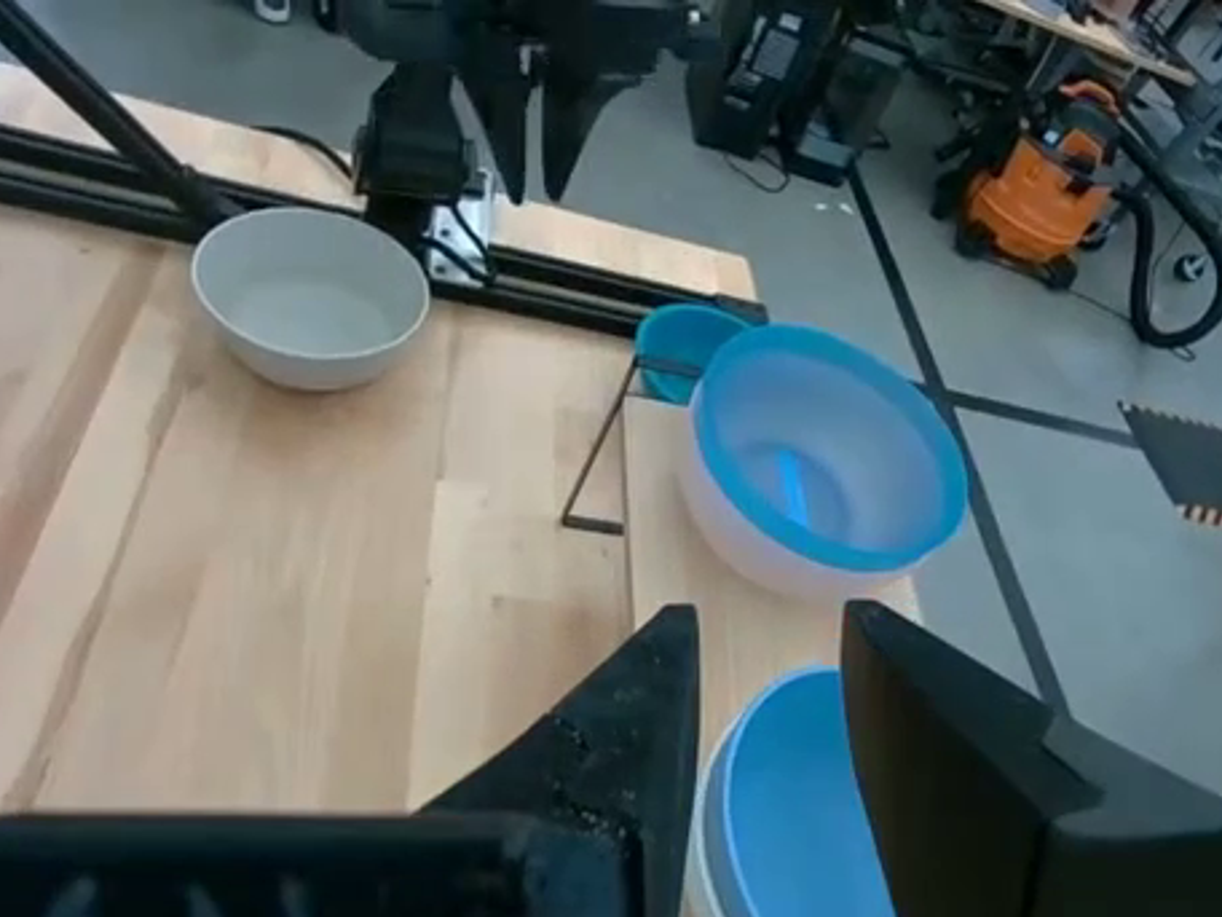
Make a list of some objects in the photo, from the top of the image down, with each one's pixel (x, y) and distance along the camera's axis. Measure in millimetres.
1. black computer tower: [829, 124], 3163 mm
2. white bowl: [306, 298], 724 mm
3. blue bowl: [676, 331], 810 mm
4. blue bowl: [832, 473], 585 mm

